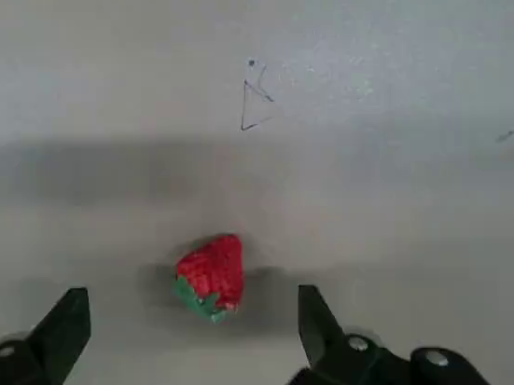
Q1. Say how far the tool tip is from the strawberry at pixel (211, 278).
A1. Approximately 0.4 inches.

